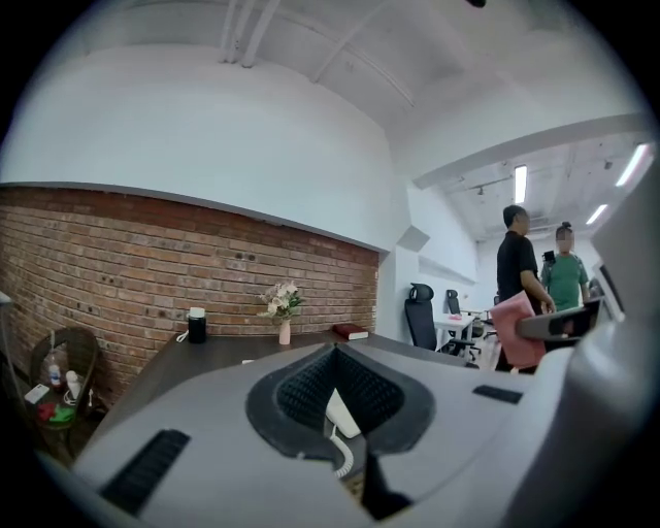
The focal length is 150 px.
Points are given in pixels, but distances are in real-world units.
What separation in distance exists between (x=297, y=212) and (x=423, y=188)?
4.424 ft

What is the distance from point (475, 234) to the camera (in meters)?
4.087

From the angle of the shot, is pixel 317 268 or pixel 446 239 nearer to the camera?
pixel 317 268

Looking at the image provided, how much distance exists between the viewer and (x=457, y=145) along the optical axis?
2.983 feet

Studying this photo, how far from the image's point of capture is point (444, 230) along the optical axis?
2.370 metres

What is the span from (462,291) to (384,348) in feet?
12.304

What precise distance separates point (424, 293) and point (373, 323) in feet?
1.723

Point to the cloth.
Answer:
[510, 333]

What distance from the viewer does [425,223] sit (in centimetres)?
133.8

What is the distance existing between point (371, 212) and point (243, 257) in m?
1.001

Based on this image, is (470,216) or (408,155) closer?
(408,155)

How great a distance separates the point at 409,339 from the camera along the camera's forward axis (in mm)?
1263

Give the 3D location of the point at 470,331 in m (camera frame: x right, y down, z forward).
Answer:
(1.861, 0.902, 1.599)

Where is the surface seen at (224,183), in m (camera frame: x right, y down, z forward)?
(-0.551, -0.416, 0.634)

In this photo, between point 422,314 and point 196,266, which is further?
point 422,314

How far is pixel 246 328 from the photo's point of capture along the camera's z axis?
0.766 metres

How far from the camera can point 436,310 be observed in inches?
84.98

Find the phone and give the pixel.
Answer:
(337, 409)

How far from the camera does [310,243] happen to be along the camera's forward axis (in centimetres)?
104.8
